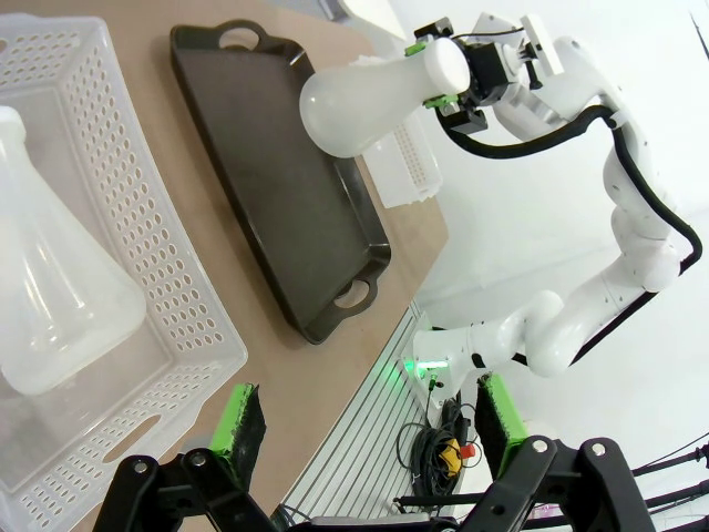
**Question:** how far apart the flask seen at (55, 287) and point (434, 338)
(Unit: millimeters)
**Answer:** Around 948 mm, point to point.

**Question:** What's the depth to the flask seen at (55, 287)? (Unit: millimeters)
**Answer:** I'd say 168 mm.

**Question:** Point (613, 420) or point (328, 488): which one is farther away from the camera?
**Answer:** Point (613, 420) is more distant.

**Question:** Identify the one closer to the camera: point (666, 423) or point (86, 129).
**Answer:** Point (86, 129), it seems.

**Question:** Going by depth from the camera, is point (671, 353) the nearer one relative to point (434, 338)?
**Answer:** no

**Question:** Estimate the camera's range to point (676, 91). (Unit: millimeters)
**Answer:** The camera is 1123 mm from point (676, 91).

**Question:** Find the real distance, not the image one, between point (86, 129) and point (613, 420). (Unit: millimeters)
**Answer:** ~2246 mm

